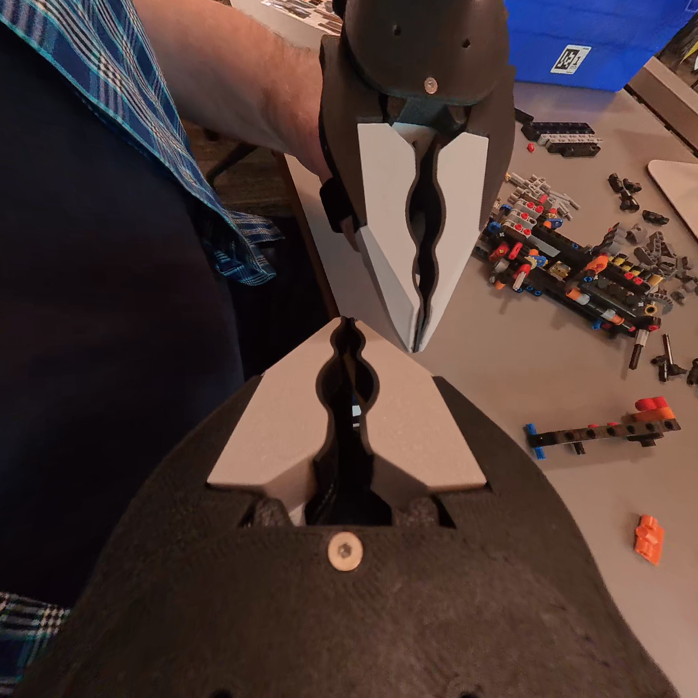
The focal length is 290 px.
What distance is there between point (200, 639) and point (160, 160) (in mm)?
179

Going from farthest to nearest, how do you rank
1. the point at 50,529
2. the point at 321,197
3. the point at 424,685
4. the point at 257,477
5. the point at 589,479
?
the point at 589,479 → the point at 321,197 → the point at 50,529 → the point at 257,477 → the point at 424,685

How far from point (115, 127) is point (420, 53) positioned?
129 mm

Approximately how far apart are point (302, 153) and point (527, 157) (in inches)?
12.32

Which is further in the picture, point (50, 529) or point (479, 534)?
point (50, 529)

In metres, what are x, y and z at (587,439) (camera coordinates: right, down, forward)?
(0.151, 0.058, 0.186)

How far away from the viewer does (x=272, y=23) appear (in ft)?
1.238

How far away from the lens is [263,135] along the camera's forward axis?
19.7 centimetres

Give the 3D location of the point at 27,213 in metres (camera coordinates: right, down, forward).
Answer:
(-0.101, -0.043, 0.092)

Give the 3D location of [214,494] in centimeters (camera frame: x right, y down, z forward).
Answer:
(-2.8, 3.1, 6.2)

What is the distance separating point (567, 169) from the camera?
0.354 meters

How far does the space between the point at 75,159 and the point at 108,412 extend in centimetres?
9.3

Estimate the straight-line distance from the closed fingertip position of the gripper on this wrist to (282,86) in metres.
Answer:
0.141

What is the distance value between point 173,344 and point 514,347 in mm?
236

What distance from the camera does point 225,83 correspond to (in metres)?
0.181

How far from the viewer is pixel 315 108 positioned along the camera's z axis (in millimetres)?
160

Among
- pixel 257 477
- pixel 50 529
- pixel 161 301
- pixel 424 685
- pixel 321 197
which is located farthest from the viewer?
pixel 321 197

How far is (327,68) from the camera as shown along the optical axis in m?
0.117

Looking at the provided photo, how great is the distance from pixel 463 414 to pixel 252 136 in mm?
227

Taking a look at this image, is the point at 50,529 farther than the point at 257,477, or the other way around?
the point at 50,529

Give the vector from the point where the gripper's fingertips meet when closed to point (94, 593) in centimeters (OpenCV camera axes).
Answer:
(-4.2, 5.5, -10.5)

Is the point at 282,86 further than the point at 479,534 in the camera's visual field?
Yes

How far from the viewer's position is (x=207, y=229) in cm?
17.6

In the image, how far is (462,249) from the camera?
139 mm

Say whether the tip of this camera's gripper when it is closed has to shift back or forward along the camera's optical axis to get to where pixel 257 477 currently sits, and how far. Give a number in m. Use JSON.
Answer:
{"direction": "back", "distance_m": 0.088}

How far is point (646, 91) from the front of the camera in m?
0.485

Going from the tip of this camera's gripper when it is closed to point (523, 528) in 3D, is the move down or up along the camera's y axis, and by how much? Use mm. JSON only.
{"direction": "down", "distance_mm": 49}
